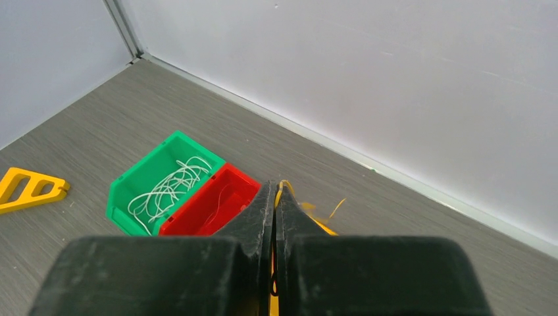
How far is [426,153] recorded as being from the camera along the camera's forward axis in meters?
0.492

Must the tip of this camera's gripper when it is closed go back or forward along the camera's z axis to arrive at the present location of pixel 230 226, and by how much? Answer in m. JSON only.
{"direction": "back", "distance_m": 0.060}

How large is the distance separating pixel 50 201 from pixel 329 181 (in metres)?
0.519

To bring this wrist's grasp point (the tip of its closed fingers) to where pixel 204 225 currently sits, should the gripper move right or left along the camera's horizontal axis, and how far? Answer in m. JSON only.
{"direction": "left", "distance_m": 0.127}

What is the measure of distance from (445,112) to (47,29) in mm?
830

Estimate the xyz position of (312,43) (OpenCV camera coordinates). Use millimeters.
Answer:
(52, -192, 471)

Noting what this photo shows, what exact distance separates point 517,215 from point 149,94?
0.792 metres

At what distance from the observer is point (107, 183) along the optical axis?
54.3cm

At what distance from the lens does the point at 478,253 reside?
17.80 inches

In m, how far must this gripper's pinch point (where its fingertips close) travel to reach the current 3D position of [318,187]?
0.390

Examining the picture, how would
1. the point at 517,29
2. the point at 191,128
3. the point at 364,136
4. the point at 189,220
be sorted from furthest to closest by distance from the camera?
the point at 191,128
the point at 364,136
the point at 189,220
the point at 517,29

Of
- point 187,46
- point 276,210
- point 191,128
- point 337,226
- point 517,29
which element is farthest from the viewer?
point 187,46

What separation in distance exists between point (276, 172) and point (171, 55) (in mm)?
456

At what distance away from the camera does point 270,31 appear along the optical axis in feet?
1.654

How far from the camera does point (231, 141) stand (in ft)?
1.965

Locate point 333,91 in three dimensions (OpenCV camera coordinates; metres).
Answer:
(0.095, -0.122, 0.514)

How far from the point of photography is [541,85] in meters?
0.329

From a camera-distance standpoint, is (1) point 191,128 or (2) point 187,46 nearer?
(1) point 191,128

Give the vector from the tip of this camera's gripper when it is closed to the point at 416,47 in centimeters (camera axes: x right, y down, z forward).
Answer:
(18.6, -16.6, 23.0)

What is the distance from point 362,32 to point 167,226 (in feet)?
1.300

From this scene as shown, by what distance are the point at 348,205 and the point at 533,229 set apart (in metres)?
0.305

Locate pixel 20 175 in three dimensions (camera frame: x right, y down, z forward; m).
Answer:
(-0.503, 0.032, 0.544)

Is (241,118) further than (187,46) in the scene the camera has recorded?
No

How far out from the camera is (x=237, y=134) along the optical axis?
2.001 feet

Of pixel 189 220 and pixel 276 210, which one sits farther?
pixel 189 220

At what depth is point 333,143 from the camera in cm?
59.2

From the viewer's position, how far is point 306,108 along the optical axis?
0.589 m
